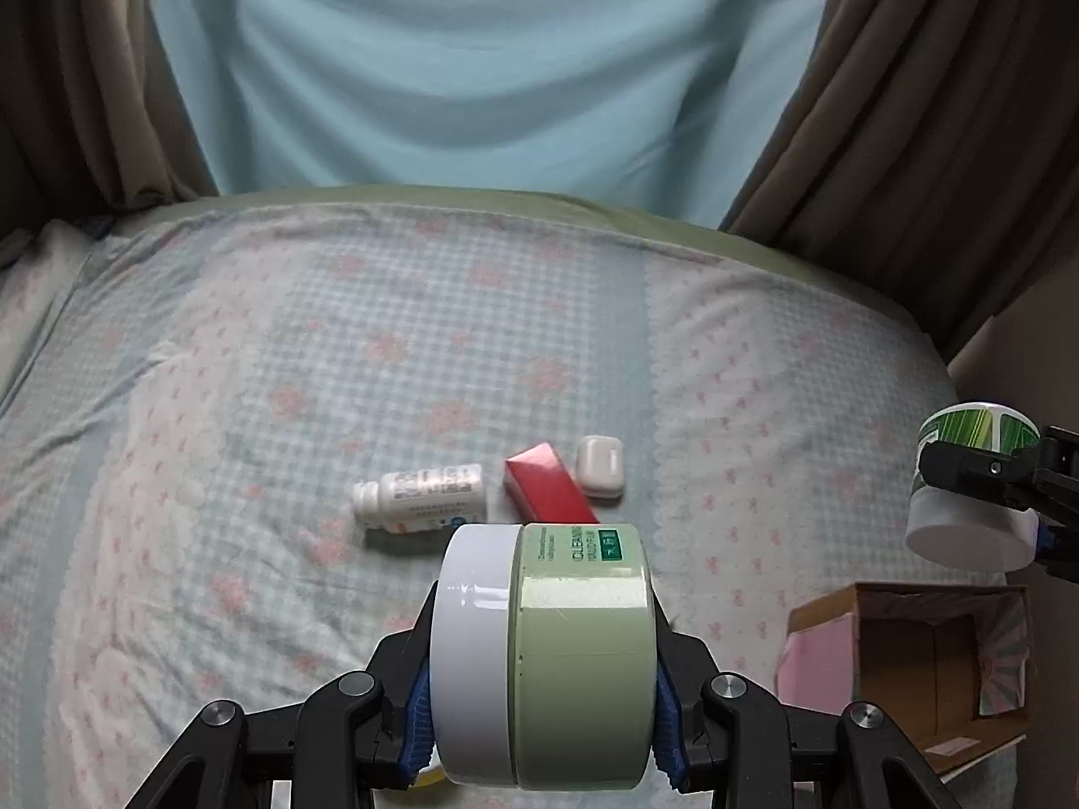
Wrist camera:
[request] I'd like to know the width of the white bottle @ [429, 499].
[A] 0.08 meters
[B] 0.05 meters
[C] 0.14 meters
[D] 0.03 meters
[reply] B
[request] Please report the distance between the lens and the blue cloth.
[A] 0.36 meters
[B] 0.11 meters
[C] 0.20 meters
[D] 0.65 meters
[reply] D
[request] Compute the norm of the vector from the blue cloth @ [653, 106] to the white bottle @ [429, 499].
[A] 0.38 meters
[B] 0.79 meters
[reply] B
